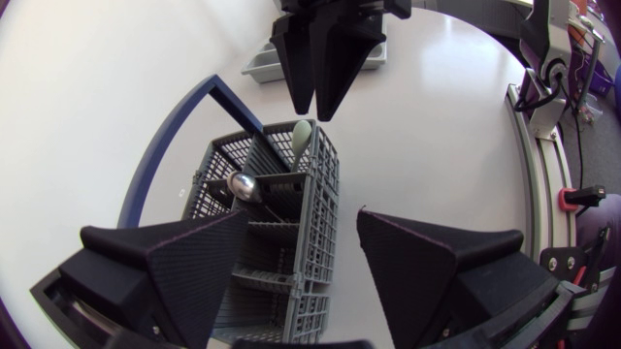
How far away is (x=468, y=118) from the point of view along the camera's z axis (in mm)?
278

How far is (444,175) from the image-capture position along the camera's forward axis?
250 millimetres

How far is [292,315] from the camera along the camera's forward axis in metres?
0.128

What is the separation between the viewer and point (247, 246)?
20.6 cm

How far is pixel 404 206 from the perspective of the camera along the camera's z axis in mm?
252

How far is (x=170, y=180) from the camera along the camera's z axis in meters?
0.481

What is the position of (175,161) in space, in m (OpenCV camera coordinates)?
(-0.339, 0.009, 0.523)

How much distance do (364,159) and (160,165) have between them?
55.5cm

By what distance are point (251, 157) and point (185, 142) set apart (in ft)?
1.375

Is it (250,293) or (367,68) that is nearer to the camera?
(250,293)

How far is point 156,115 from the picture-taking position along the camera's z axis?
0.601 metres

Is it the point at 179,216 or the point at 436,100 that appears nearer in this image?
the point at 436,100

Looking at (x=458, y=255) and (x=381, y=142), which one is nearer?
(x=458, y=255)

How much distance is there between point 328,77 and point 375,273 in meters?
0.128

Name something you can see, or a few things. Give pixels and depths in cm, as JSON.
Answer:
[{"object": "silver spoon", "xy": [243, 184], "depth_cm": 20.9}, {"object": "pale green utensil", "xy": [302, 141], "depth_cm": 21.0}, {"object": "basket", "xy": [277, 233], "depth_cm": 20.1}]

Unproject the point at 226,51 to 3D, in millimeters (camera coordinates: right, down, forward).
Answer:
(-316, -449, 815)

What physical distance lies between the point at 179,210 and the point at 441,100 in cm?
54.9

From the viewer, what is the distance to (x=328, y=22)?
125mm
